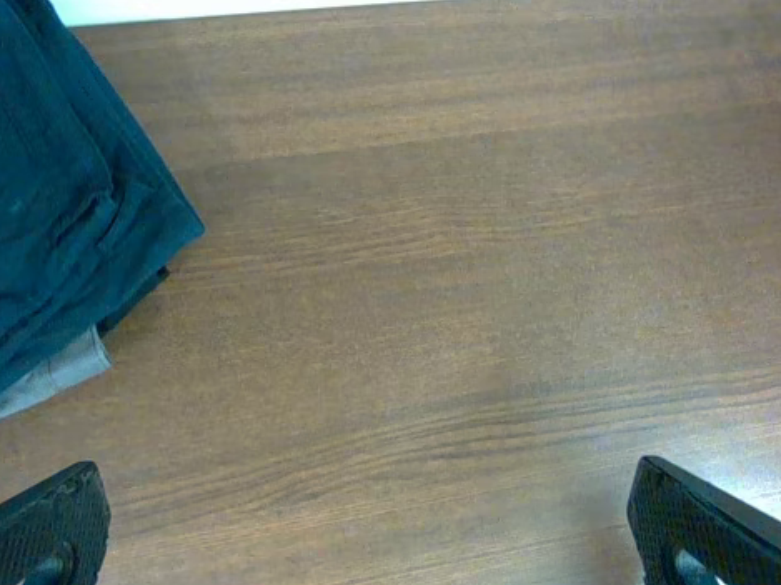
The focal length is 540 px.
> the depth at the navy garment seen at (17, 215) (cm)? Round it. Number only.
36
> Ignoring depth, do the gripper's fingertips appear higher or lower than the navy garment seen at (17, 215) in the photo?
lower
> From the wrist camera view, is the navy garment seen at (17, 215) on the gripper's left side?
yes
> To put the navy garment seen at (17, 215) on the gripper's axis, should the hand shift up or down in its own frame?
down
